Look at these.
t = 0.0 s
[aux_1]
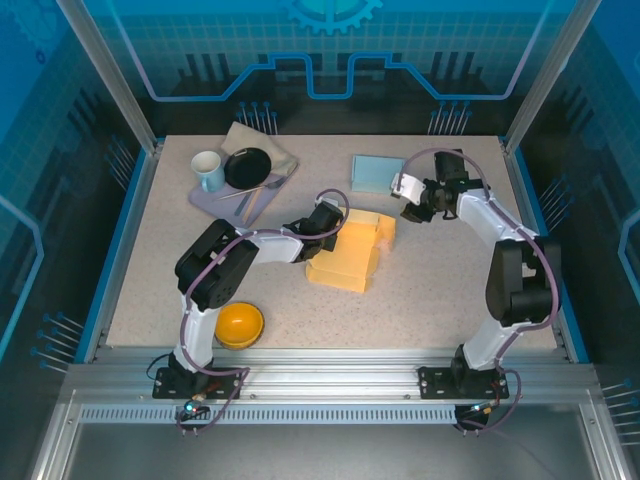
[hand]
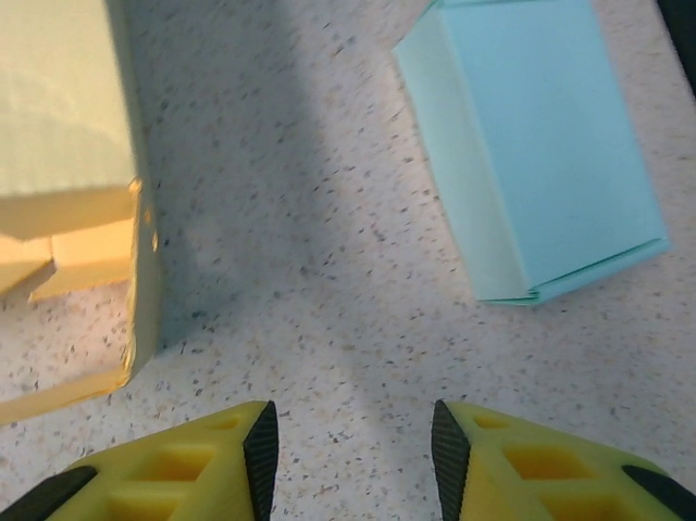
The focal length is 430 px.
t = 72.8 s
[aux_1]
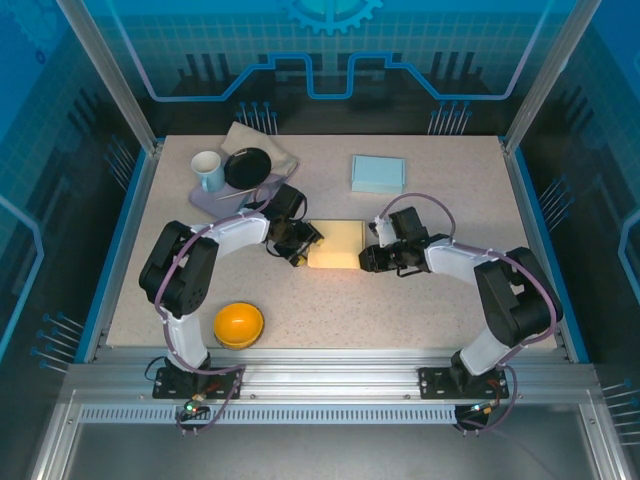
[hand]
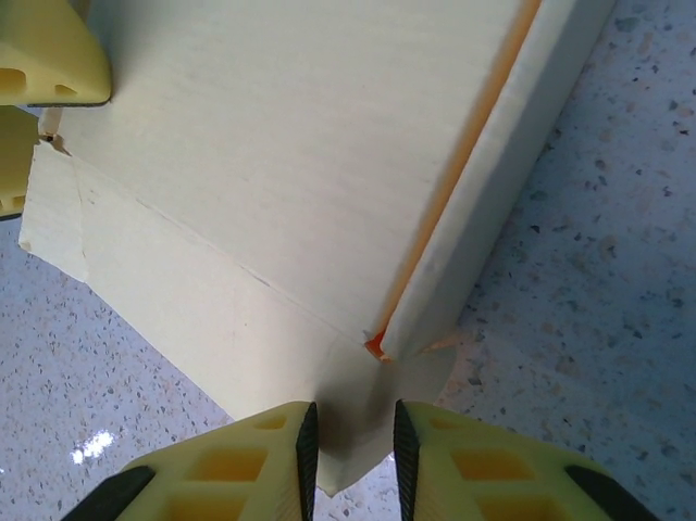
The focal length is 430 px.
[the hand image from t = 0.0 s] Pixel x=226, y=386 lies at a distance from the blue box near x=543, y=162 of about 0.185 m.
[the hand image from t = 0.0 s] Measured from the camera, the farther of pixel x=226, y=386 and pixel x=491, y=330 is pixel x=491, y=330.
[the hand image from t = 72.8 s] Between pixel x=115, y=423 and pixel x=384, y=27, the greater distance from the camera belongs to pixel x=115, y=423.
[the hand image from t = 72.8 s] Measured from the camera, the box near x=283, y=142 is 0.096 m away.
